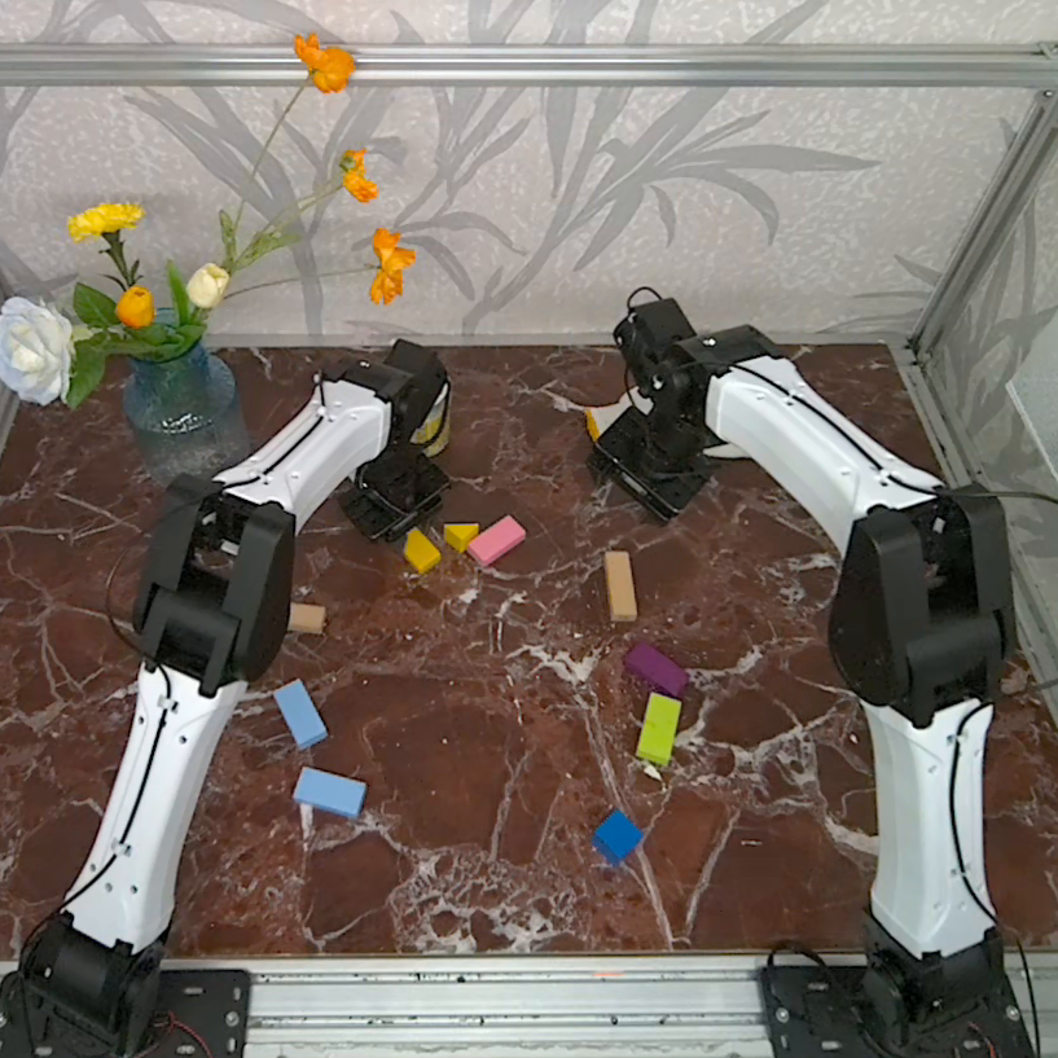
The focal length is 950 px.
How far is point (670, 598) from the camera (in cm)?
99.9
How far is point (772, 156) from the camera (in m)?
1.071
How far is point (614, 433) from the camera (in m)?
0.902
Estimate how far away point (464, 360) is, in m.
1.226
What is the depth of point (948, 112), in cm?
103.2
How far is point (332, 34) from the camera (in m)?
0.959
